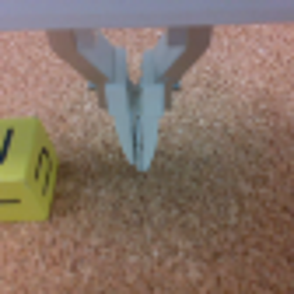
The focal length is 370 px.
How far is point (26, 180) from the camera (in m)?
0.150
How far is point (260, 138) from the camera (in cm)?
19.5
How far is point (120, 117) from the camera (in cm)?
16.3
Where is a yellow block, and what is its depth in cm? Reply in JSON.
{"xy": [19, 169], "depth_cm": 15.0}
